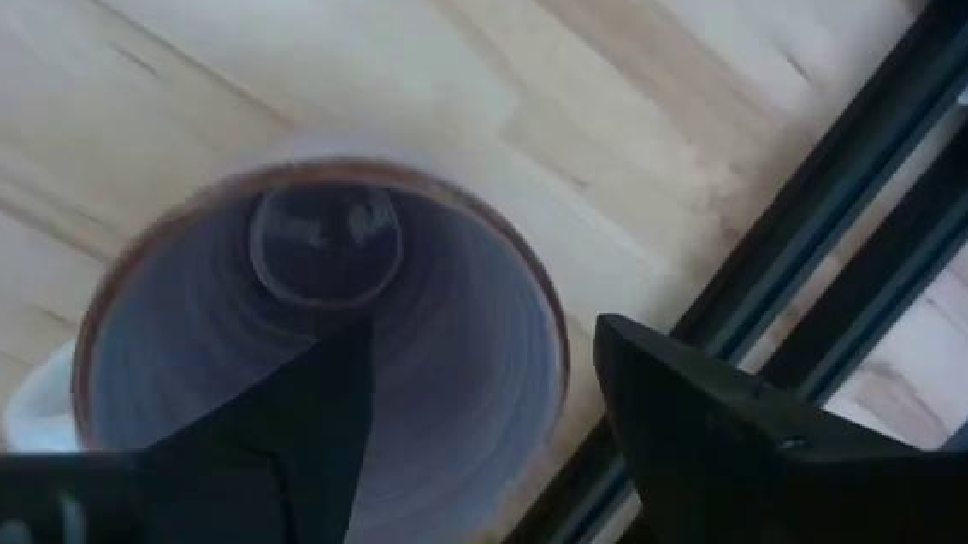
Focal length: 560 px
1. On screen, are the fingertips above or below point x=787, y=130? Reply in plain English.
The fingertips appear below point x=787, y=130 in the shot.
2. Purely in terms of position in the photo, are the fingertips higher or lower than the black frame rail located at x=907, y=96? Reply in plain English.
In the photo, the fingertips appear lower than the black frame rail located at x=907, y=96.
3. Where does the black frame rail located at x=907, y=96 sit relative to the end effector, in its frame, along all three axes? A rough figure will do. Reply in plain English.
Estimate: 167 mm to the right, 34 mm up and 116 mm forward.
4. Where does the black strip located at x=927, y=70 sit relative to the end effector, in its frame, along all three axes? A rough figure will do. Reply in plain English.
Estimate: 174 mm to the right, 43 mm up and 119 mm forward.
